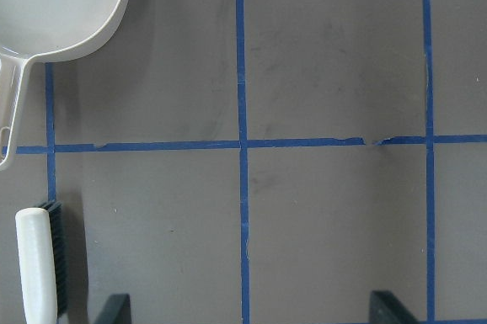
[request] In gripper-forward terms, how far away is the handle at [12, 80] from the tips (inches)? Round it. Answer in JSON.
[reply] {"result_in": 11}
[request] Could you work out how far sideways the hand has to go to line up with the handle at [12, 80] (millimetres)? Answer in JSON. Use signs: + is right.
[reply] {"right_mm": -242}
